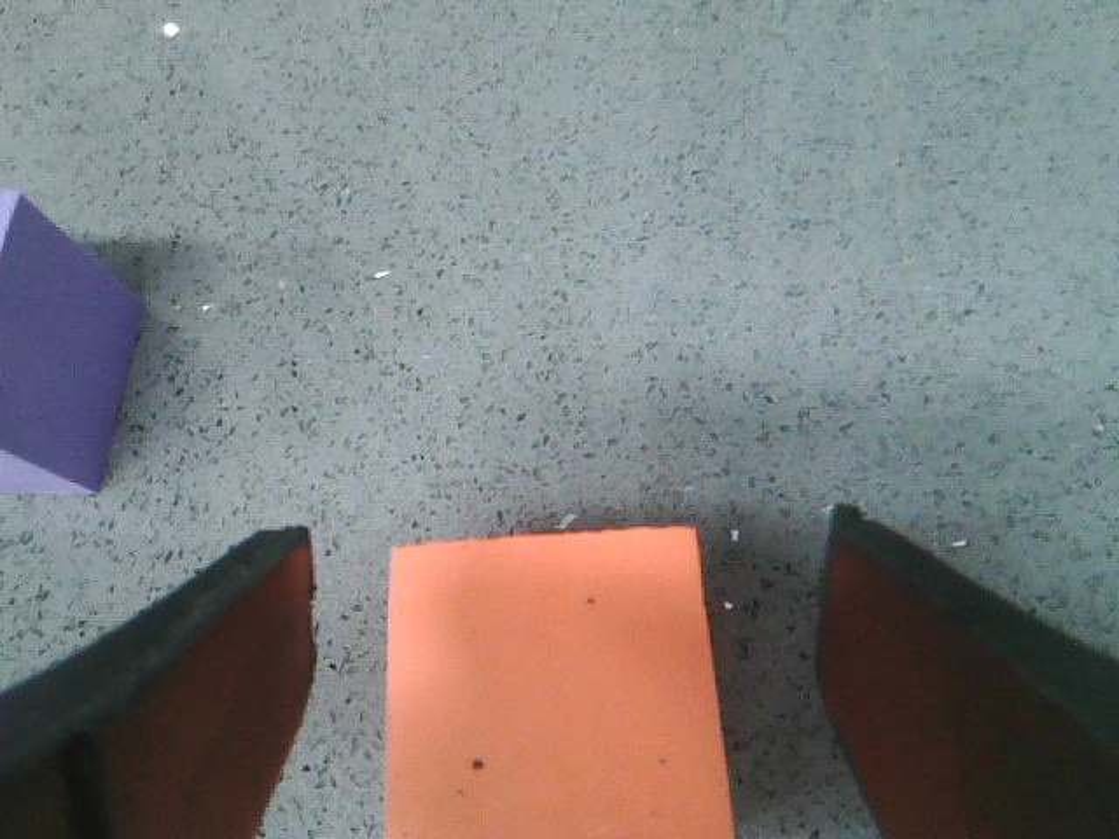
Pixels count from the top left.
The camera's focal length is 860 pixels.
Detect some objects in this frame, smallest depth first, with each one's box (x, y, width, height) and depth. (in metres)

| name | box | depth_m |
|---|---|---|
| orange block | [386, 528, 348, 311] | 0.156 |
| purple block | [0, 191, 143, 302] | 0.224 |

